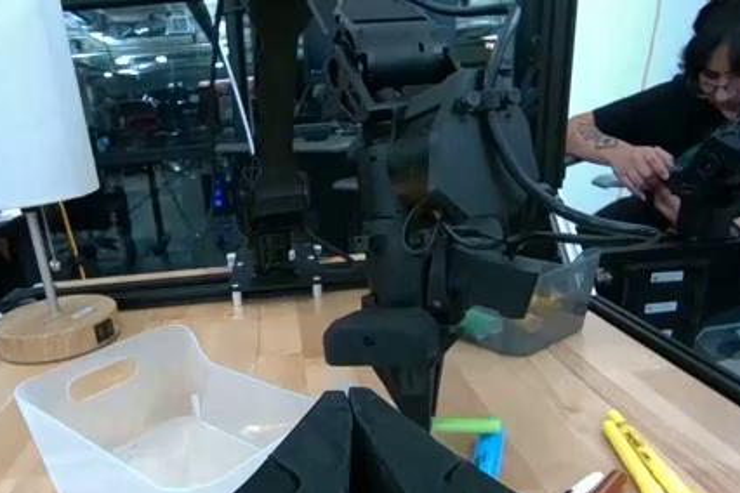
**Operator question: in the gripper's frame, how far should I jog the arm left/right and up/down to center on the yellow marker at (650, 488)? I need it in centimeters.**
Shift 20.4 cm to the right and 15.8 cm down.

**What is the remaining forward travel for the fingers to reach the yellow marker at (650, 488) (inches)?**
About 7.4 in.

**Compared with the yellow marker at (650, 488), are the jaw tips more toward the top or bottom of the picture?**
The jaw tips are nearer the top of the picture than the yellow marker at (650, 488).

